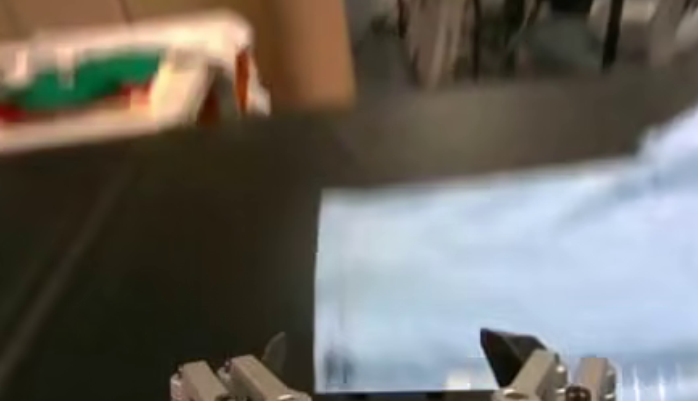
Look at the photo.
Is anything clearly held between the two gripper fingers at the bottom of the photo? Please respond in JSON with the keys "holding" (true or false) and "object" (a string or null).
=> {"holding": false, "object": null}
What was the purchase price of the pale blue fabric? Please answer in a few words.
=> The photo cannot show that.
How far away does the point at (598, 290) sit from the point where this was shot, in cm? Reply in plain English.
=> The point at (598, 290) has a depth from the camera of 36.4 cm.
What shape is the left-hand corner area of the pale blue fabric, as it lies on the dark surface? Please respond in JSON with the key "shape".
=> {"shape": "roughly rectangular"}
